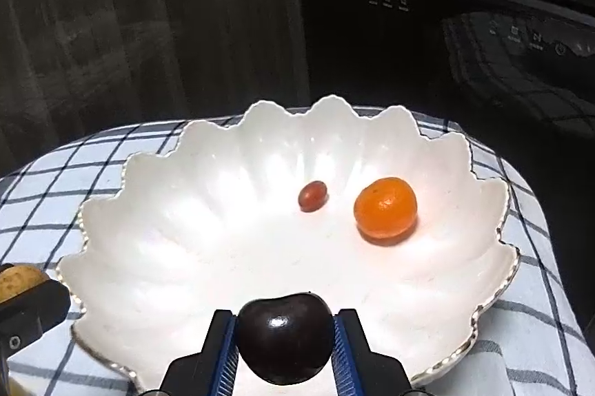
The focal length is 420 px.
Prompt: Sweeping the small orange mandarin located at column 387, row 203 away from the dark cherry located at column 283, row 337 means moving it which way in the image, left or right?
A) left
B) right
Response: B

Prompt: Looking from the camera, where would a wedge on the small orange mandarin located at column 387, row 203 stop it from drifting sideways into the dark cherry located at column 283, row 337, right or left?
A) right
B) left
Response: B

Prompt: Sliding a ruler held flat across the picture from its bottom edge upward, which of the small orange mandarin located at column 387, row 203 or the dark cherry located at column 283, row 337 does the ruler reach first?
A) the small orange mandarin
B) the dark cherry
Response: B

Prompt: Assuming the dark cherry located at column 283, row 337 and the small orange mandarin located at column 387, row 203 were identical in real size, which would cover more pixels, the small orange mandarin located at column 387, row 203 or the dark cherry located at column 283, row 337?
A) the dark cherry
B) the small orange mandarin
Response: A

